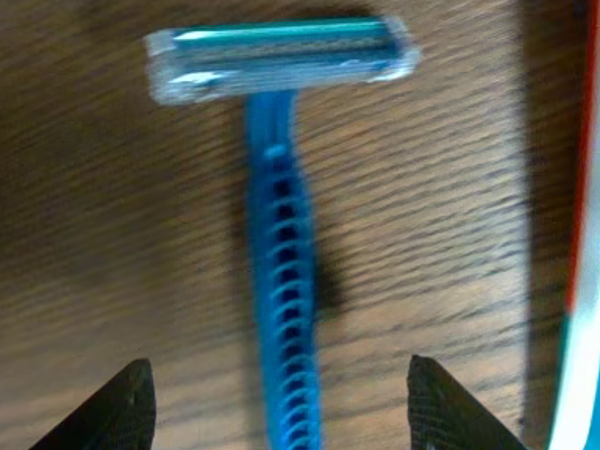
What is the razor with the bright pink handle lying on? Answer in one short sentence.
The razor's handle is blue, not pink, and it is lying on a wood-grain surface.

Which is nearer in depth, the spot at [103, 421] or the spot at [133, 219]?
spot at [103, 421]

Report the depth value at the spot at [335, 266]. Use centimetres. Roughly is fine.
11

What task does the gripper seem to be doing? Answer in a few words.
Picking up a razor

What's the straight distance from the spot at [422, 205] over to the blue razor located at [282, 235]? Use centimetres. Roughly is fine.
3

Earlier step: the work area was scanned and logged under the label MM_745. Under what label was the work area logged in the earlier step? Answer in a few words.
MM_745

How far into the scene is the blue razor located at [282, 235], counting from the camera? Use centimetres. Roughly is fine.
11

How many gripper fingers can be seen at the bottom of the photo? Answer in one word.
Two

